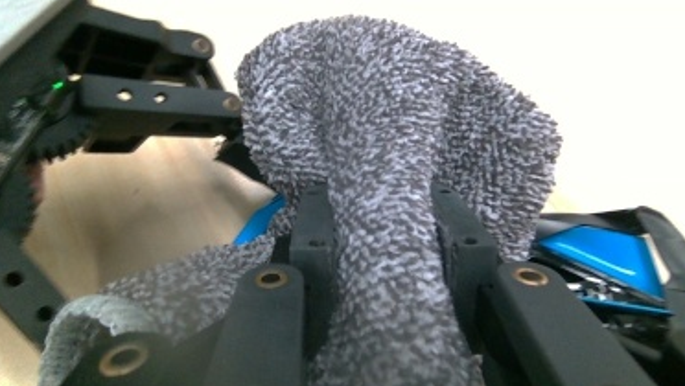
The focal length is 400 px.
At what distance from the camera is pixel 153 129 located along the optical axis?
122mm

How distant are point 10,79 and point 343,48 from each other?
0.076 meters

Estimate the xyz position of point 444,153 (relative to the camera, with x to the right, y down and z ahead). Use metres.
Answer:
(0.024, -0.009, 0.094)

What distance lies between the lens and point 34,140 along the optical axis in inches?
3.67

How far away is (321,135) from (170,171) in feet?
0.365

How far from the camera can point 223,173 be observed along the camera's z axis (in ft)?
0.573

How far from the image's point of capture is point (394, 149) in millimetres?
83

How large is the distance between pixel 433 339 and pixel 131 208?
14.7cm

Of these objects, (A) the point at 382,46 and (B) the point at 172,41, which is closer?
(A) the point at 382,46

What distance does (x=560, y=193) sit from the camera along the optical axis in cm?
16.7

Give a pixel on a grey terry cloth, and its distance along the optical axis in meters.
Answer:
(393, 109), 0.086 meters

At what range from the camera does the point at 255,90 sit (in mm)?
92

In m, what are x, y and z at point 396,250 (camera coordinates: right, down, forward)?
(0.010, 0.010, 0.072)

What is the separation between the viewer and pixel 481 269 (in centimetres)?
7.3

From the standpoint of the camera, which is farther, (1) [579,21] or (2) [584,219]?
(1) [579,21]

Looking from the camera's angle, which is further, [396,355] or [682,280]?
[682,280]

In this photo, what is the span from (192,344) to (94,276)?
0.120 m

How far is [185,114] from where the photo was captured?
0.394 ft
